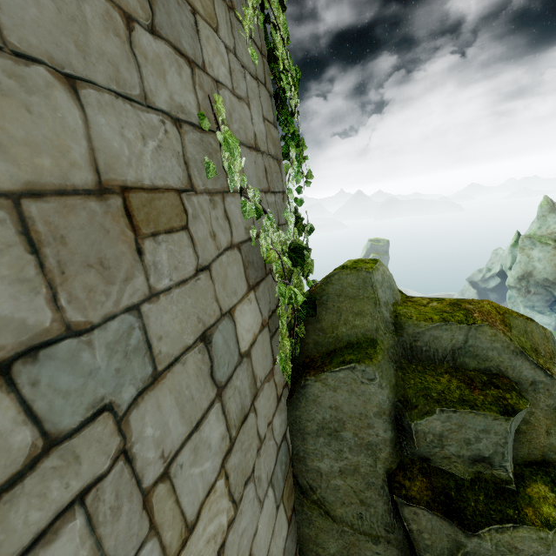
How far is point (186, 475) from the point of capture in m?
1.23

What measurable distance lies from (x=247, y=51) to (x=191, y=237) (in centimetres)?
210

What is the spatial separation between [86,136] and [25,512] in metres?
1.06

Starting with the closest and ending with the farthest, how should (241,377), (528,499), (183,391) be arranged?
(183,391) → (241,377) → (528,499)

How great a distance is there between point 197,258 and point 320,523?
107 inches

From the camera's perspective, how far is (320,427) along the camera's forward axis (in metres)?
2.52

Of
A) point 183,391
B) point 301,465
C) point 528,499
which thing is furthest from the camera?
point 301,465

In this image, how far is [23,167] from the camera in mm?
734

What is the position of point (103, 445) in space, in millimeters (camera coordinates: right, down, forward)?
(-547, 524, 874)

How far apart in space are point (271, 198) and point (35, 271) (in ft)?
7.35

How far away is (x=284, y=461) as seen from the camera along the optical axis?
247cm

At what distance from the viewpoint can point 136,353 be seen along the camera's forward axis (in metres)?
1.03

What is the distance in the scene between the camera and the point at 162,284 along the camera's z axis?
1.18 meters

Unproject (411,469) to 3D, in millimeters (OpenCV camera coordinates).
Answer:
(1078, 1551, 2260)

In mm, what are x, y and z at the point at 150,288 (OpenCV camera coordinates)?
(-515, 42, 1119)

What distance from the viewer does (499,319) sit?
7.99 ft

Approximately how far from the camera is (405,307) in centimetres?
273

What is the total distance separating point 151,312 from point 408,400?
86.1 inches

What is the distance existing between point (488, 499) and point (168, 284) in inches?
103

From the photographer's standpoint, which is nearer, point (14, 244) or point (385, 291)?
point (14, 244)

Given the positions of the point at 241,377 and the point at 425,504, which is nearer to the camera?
the point at 241,377

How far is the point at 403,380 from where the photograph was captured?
2421 millimetres

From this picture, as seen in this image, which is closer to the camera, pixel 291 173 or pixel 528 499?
pixel 528 499
